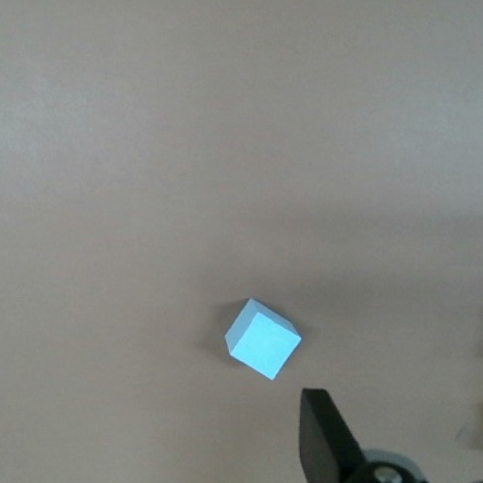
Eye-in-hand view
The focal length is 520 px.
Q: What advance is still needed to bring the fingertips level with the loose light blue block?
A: The loose light blue block is 41.4 cm ahead.
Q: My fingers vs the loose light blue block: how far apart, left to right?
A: Roughly 10.5 cm to the right.
